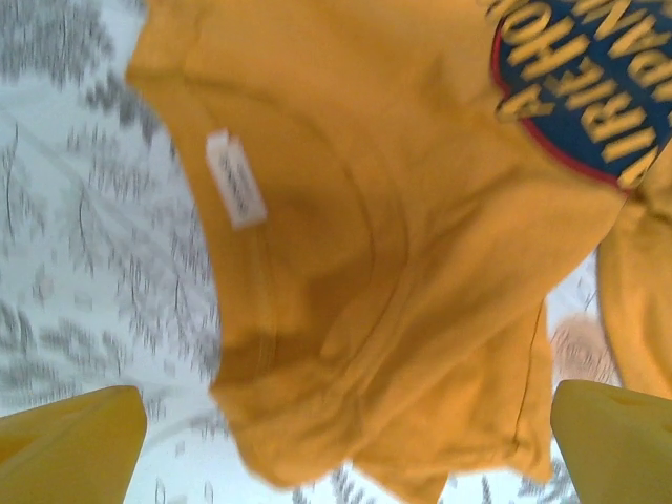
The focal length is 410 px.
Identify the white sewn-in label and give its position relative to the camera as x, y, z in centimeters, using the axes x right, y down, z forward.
[-5.5, -4.7, 19.8]
